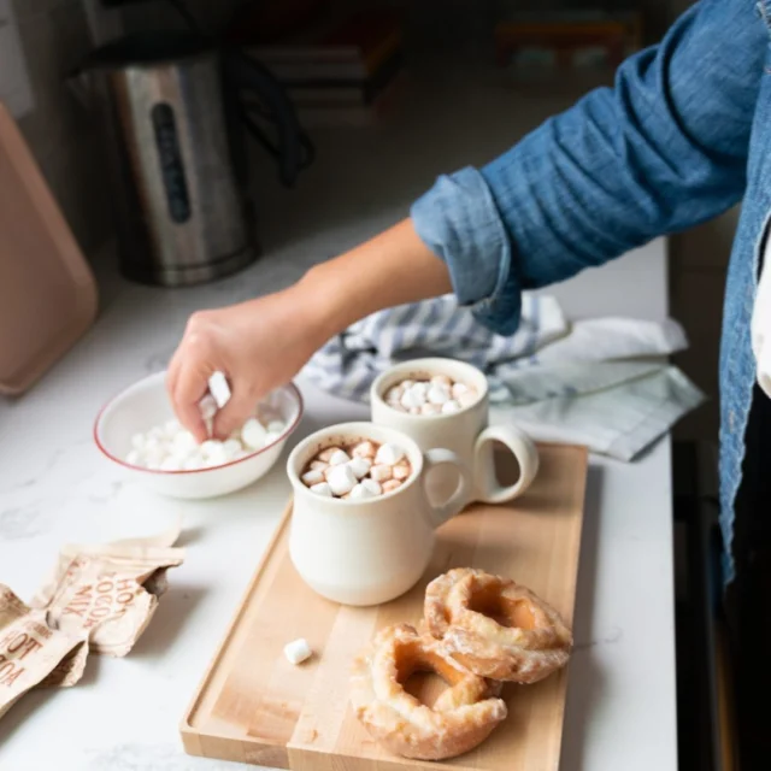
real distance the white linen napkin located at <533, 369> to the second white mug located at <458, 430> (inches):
7.7
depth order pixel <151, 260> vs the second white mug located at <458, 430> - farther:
pixel <151, 260>
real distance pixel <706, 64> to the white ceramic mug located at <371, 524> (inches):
15.7
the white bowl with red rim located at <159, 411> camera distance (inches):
44.6
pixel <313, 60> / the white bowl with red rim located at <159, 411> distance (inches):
29.0
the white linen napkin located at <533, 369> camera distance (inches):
47.2
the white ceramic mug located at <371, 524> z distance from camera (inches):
36.5
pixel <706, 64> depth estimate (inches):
41.1
